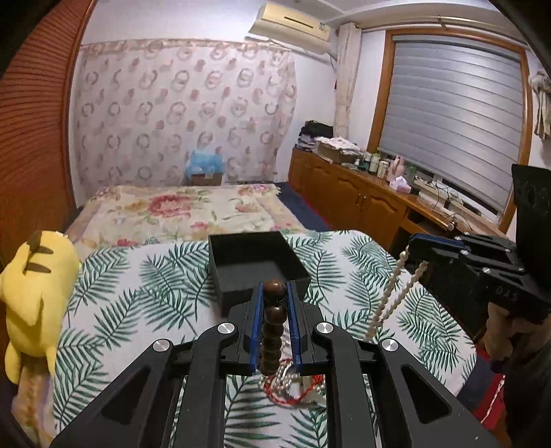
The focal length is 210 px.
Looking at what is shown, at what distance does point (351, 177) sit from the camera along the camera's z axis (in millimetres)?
1602

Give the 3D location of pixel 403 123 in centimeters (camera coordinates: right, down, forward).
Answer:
(117.7, -102.4, 149.0)

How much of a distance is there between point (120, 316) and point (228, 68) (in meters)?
2.169

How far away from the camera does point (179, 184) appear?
1.968 meters

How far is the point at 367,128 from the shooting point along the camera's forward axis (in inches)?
70.88

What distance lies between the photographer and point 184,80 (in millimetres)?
1437

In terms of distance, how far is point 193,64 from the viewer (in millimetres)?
1380

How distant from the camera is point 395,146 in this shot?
5.337 feet

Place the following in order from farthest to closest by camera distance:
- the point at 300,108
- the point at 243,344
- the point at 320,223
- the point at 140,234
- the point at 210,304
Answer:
the point at 300,108 → the point at 320,223 → the point at 140,234 → the point at 210,304 → the point at 243,344

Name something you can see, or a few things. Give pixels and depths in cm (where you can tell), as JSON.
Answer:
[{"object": "red cord", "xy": [293, 386]}, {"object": "wooden cabinet", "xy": [362, 196], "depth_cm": 152.3}, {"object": "yellow plush toy", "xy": [34, 293]}, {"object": "floral blanket", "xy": [179, 210], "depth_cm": 108.6}, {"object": "brown wooden bead bracelet", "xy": [274, 331]}, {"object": "necklace", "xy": [393, 293]}]

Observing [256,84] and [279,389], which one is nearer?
[279,389]

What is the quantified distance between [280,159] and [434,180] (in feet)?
5.369

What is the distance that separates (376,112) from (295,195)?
1252 mm

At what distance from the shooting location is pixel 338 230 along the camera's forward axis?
180.1 cm

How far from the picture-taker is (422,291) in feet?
1.235

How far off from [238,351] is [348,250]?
442 mm

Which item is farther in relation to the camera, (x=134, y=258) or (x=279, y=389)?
(x=134, y=258)

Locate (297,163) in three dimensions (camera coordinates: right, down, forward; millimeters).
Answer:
(247, -795, 2263)
